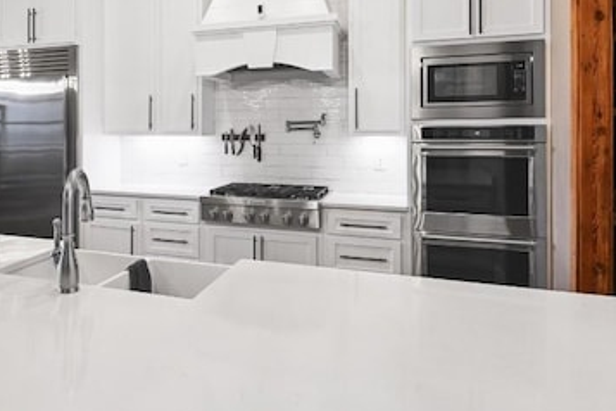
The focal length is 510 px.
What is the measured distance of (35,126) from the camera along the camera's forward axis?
11.1 feet

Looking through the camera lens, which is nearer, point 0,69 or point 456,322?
point 456,322

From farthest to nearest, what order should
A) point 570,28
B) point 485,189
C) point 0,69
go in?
point 0,69
point 485,189
point 570,28

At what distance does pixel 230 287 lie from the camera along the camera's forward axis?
1.31m

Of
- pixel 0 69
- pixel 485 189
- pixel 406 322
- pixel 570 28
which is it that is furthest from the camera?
pixel 0 69

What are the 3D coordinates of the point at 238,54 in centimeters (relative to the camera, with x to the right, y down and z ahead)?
(-45, -99, 318)

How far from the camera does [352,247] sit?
10.3 feet

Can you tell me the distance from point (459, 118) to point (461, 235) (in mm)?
639

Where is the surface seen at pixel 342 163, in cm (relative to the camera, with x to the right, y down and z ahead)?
(22, -31, 364)

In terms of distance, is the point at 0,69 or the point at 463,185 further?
the point at 0,69

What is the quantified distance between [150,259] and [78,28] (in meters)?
2.33

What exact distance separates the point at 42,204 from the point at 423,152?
260cm

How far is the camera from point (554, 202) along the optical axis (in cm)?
278

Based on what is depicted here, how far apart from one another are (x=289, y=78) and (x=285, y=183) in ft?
2.51

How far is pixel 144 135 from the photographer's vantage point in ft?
12.4

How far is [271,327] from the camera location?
1079mm

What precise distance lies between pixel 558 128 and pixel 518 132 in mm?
186

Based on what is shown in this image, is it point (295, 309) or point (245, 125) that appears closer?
point (295, 309)

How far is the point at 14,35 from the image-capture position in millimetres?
3425

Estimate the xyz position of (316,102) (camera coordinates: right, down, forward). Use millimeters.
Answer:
(48, -742, 3613)

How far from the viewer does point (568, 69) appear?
2.49 meters

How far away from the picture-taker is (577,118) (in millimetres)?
2391

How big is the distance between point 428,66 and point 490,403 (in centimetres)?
238
